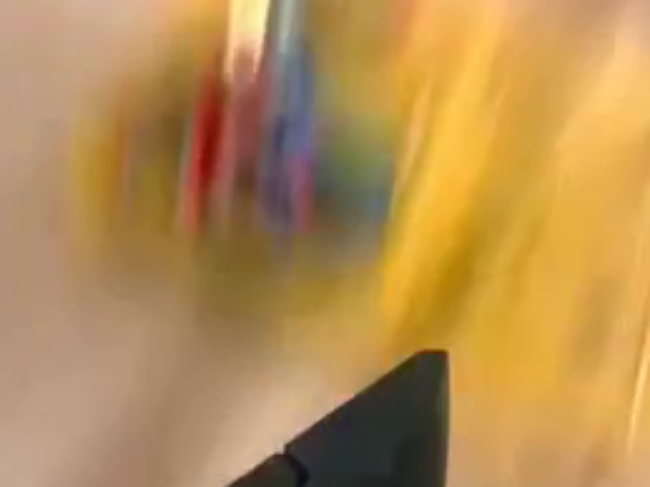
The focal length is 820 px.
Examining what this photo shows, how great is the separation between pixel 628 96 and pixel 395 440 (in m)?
0.451

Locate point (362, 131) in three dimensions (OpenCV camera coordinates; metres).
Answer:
(0.019, -0.053, 0.389)

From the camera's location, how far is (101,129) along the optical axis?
0.347 metres

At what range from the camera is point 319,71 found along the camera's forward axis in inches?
15.57

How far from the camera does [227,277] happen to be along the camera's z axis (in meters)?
0.335

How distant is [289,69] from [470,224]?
0.111 meters

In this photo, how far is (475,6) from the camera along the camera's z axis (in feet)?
1.498

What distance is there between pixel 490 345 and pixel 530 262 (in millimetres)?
53

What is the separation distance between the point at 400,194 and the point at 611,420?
0.148 metres

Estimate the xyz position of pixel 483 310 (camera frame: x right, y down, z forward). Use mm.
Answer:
(73, 31, 373)

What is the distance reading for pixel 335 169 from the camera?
14.63 inches

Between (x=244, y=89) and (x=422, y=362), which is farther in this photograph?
(x=244, y=89)

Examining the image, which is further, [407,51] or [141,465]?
[407,51]

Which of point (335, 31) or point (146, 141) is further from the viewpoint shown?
point (335, 31)

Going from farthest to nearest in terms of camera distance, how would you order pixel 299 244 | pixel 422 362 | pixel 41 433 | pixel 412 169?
pixel 412 169 > pixel 299 244 > pixel 41 433 > pixel 422 362

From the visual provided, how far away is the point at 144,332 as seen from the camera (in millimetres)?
318

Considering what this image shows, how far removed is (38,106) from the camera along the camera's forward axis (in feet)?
1.121

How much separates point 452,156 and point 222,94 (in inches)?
4.46

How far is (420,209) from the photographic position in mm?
382

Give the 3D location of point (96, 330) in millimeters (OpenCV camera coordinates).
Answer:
(-78, 31, 314)

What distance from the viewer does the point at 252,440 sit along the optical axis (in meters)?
0.315

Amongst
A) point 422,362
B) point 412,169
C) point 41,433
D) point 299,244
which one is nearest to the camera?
point 422,362

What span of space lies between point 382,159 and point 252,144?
6.3 cm
